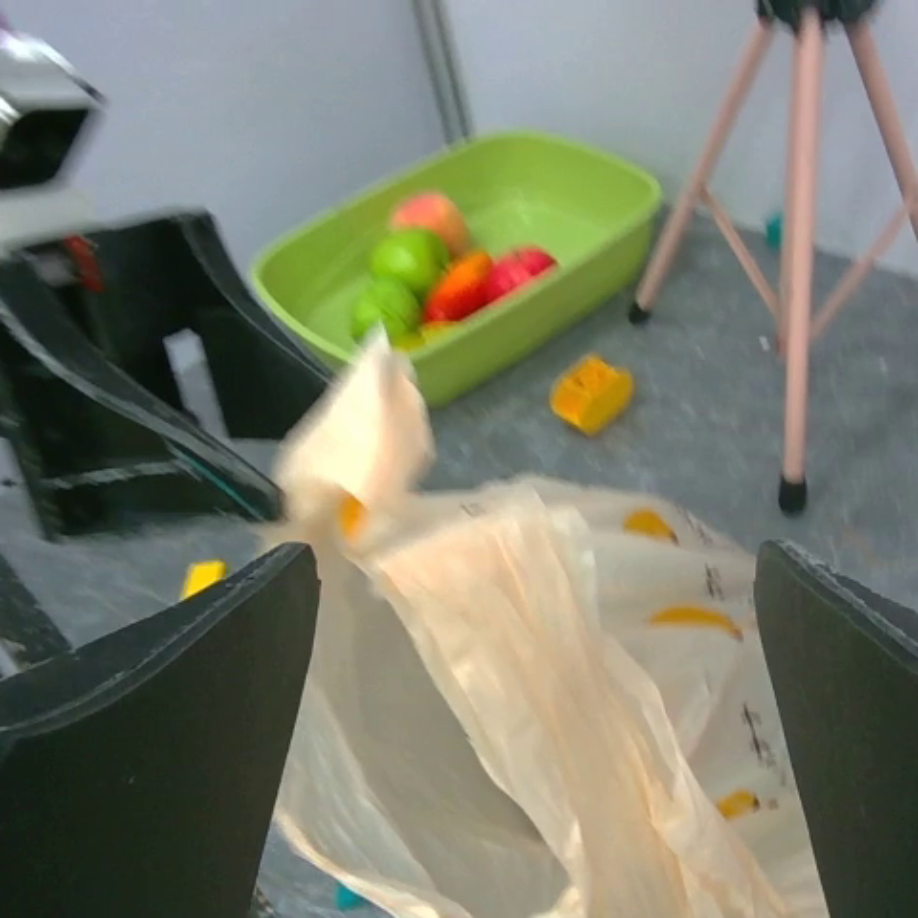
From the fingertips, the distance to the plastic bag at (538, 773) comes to 0.12 m.
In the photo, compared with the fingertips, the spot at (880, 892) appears lower.
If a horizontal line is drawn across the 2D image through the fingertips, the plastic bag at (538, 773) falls below it.
